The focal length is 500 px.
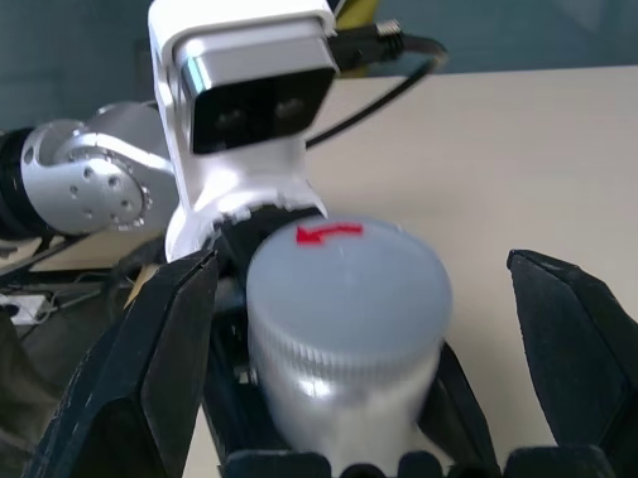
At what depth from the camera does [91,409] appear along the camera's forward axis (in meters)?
0.071

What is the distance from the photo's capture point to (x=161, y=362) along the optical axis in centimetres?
8.3

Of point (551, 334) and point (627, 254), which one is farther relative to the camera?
point (627, 254)

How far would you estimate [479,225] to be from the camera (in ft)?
1.340

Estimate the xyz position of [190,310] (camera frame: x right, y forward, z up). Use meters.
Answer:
(-0.026, 0.100, -0.014)

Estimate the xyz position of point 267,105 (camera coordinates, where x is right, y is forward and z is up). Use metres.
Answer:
(-0.016, 0.154, 0.042)

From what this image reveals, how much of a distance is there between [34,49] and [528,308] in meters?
1.460

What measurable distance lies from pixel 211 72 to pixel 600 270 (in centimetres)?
32.4

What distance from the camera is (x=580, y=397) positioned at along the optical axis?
0.087 meters

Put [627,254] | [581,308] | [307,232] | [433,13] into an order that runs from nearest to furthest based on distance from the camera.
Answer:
[581,308]
[307,232]
[627,254]
[433,13]

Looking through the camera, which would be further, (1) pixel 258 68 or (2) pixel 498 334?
(2) pixel 498 334

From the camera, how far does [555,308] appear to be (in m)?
0.100

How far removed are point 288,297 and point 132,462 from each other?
2.13 inches

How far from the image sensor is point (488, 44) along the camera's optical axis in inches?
46.12

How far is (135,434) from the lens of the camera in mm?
76

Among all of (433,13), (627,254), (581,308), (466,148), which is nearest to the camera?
(581,308)

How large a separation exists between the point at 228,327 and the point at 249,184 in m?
0.061

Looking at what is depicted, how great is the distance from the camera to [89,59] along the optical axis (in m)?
1.265

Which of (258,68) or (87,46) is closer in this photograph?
(258,68)

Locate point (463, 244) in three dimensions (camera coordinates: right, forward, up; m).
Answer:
(0.113, 0.391, -0.004)

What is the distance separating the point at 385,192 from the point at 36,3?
3.811ft

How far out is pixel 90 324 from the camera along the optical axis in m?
1.439

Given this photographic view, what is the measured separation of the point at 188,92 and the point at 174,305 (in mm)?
76
